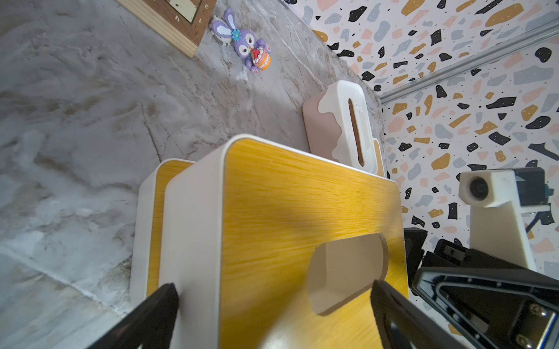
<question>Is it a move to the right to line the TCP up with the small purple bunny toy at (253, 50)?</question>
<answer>No.</answer>
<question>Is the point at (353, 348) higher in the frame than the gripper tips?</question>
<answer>No.</answer>
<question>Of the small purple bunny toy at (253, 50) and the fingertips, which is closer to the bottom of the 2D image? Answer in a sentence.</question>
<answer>The fingertips are nearer the bottom of the 2D image than the small purple bunny toy at (253, 50).</answer>
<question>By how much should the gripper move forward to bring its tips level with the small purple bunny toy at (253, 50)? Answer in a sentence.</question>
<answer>In the gripper's forward direction, the gap from the tips to the small purple bunny toy at (253, 50) measures 293 millimetres.</answer>
